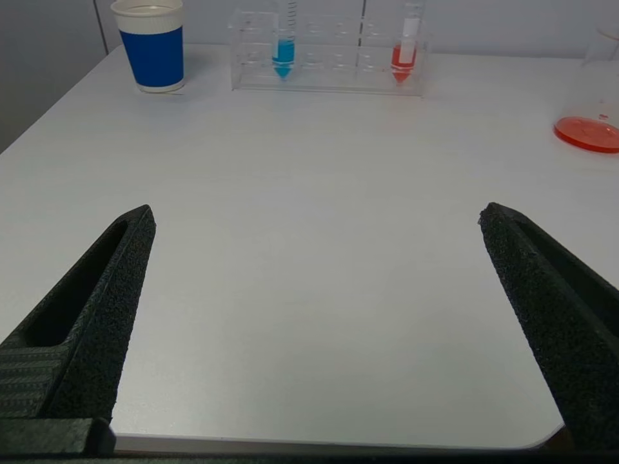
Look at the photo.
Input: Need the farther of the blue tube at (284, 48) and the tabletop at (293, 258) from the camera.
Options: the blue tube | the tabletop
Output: the blue tube
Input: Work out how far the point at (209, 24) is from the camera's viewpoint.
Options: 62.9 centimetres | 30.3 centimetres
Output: 62.9 centimetres
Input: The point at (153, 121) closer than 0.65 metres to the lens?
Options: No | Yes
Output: Yes
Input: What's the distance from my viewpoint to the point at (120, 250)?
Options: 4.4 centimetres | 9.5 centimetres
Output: 9.5 centimetres
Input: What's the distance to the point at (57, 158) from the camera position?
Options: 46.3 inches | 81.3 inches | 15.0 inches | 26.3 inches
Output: 15.0 inches
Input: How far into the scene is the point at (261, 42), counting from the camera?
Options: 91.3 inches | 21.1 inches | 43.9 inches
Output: 21.1 inches
